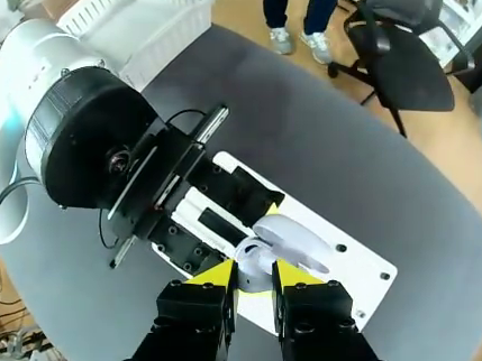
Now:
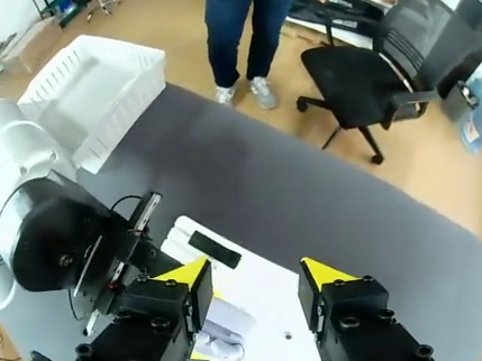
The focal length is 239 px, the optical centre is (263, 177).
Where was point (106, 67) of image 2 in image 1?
[146, 4]
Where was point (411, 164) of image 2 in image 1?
[431, 148]
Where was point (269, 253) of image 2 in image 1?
[308, 201]
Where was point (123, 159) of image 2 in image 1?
[161, 91]
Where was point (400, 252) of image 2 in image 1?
[425, 223]
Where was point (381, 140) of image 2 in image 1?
[406, 119]
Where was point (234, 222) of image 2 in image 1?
[274, 166]
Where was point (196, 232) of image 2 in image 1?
[238, 168]
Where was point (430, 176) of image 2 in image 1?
[448, 165]
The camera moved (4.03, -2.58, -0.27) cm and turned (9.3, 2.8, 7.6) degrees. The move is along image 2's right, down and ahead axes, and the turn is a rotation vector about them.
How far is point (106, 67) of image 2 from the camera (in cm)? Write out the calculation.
Match in image 1: (146, 4)
Lens distortion: too large to triangulate
Depth ≈ 43.0 cm
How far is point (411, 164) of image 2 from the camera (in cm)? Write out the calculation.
Match in image 1: (431, 148)
Lens distortion: too large to triangulate
Depth ≈ 123.0 cm
